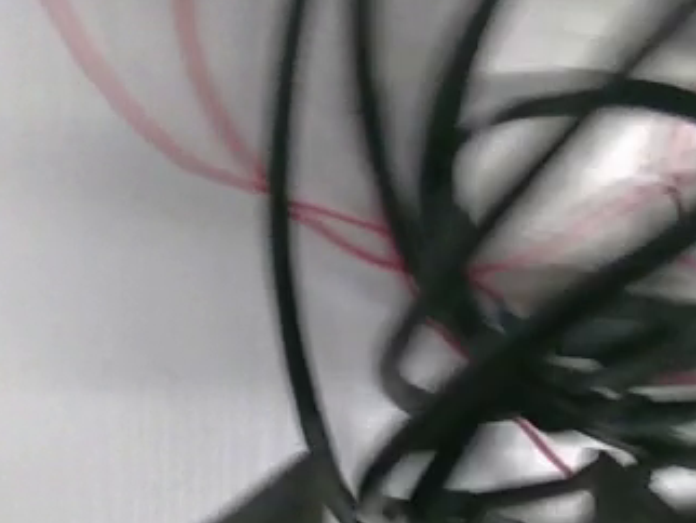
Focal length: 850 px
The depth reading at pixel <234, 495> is 19 cm.
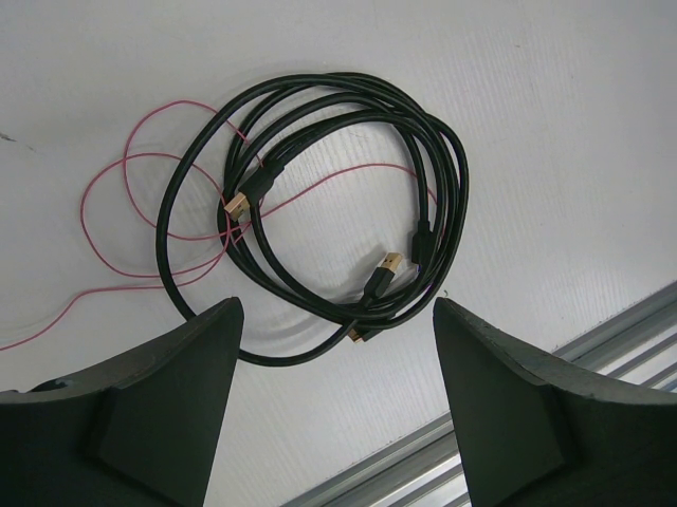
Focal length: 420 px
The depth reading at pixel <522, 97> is 27 cm.
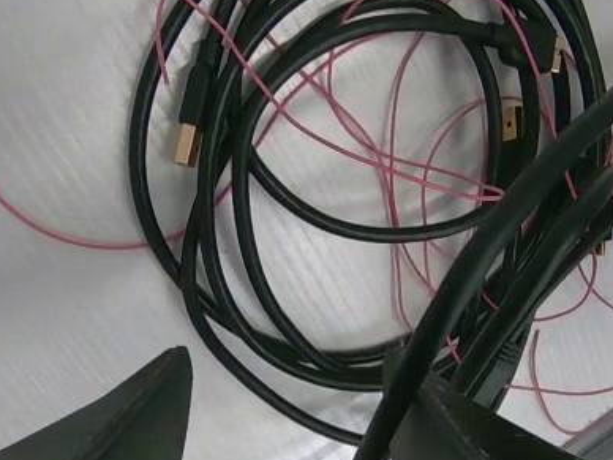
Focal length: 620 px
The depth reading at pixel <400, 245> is 24 cm.
